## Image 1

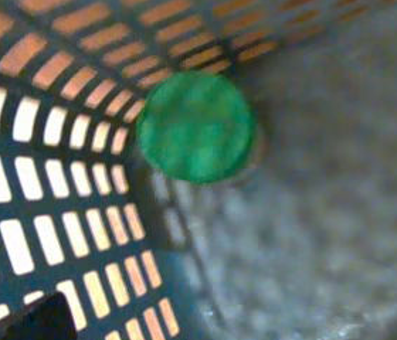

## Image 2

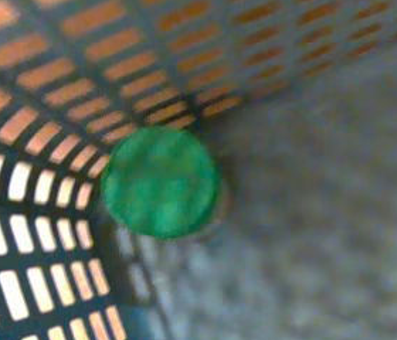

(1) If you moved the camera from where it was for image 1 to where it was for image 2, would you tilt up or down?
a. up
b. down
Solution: a.
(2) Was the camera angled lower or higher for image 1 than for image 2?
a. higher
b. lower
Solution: b.
